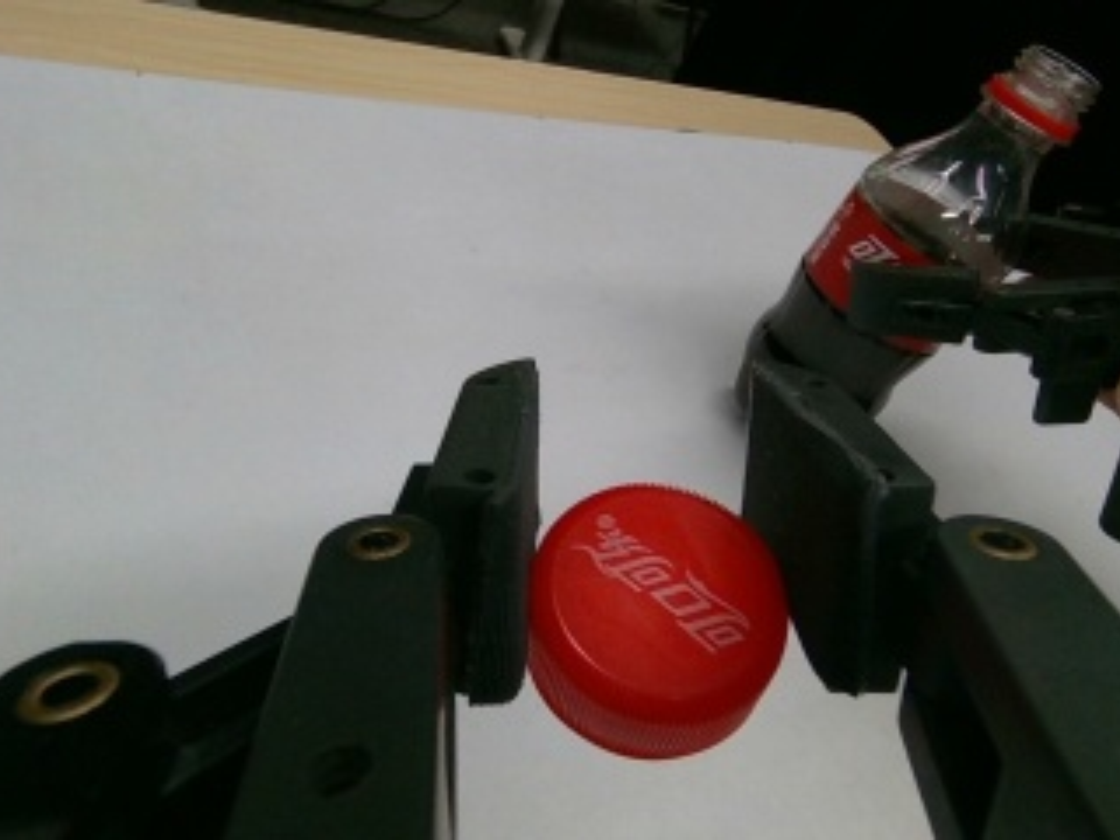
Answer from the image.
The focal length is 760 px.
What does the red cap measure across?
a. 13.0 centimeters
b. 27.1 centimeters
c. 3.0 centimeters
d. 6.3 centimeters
c. 3.0 centimeters
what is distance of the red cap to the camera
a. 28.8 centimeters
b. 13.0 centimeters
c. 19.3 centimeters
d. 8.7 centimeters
d. 8.7 centimeters
